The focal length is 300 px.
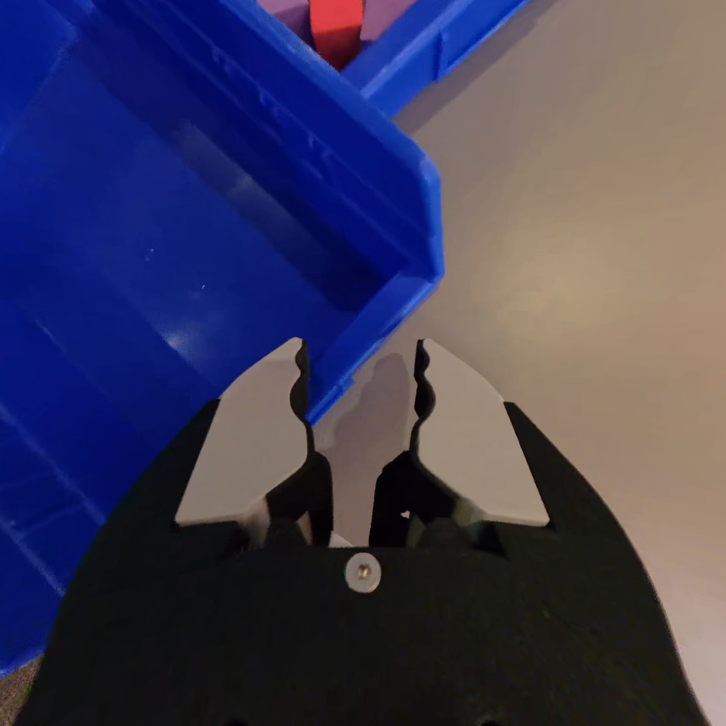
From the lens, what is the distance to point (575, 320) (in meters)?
0.163

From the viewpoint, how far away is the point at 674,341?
15.6cm

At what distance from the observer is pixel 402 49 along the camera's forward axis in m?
0.121

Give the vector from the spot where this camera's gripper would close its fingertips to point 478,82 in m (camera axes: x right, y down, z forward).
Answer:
(0.063, -0.144, 0.021)

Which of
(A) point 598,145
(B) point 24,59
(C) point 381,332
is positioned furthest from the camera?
(B) point 24,59

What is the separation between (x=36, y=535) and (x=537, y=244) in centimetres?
28.4

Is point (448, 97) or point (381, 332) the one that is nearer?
point (381, 332)

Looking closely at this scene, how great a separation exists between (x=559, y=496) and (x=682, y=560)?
17.6cm

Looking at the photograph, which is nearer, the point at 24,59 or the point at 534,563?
the point at 534,563

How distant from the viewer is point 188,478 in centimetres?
6.9

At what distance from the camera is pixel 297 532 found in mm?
58

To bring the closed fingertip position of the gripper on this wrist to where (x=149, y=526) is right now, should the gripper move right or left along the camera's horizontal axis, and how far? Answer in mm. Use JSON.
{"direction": "left", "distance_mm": 42}

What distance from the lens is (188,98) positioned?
0.181m

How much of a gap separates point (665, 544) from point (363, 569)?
20.5 cm

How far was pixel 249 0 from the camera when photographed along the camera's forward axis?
3.57 inches

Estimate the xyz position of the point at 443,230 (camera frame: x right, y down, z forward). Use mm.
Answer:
(46, -75, 172)

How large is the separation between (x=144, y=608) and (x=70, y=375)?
0.721 ft

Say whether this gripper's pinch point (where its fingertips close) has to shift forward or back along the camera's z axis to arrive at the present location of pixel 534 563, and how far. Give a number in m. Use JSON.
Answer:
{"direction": "back", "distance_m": 0.090}

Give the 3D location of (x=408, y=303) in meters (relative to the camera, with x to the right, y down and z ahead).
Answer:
(0.019, -0.025, 0.126)

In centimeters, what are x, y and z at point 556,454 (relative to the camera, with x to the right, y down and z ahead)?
(4.8, 2.3, 7.6)

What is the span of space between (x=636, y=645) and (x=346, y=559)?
4.5 centimetres

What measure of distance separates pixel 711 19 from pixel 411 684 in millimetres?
286

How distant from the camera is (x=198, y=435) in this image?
80 millimetres

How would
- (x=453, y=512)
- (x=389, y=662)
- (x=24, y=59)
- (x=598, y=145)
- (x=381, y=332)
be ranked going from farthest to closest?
(x=24, y=59) → (x=598, y=145) → (x=381, y=332) → (x=453, y=512) → (x=389, y=662)

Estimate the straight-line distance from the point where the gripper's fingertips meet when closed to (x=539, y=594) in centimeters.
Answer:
11.0

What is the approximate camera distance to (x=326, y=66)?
8.7 centimetres
